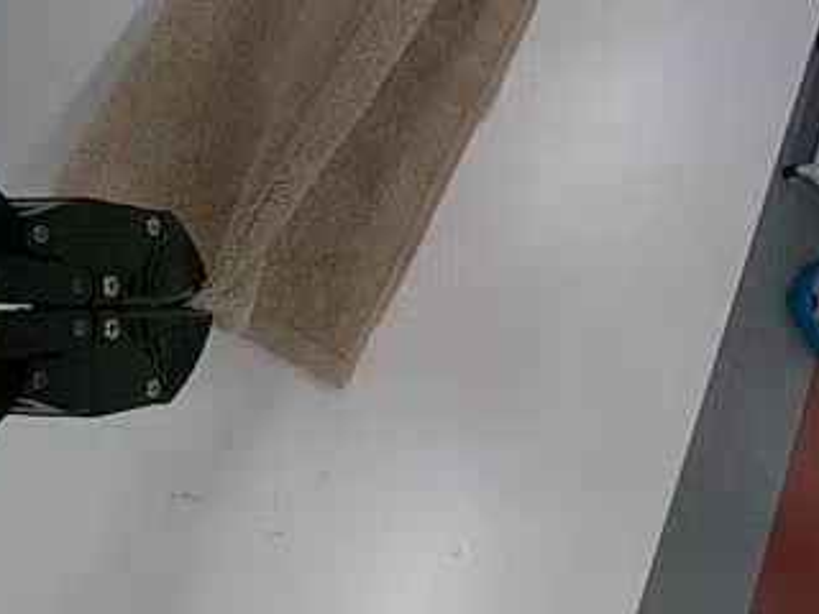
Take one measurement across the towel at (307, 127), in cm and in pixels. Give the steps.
Actual span: about 17.1 cm
Edges: (139, 41), (440, 195)
Apparent span = sqrt((440 - 139)^2 + (195 - 41)^2) = 338 px
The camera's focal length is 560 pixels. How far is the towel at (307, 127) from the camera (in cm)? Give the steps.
Distance from the camera = focal length * actual span / apparent span = 560 * 17.1 / 338 = 28.3 cm
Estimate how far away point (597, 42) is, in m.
0.382
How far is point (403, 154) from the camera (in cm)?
31.6
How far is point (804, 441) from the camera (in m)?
1.843
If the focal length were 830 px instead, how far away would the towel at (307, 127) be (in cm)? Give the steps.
Distance from the camera = focal length * actual span / apparent span = 830 * 17.1 / 338 = 42.0 cm
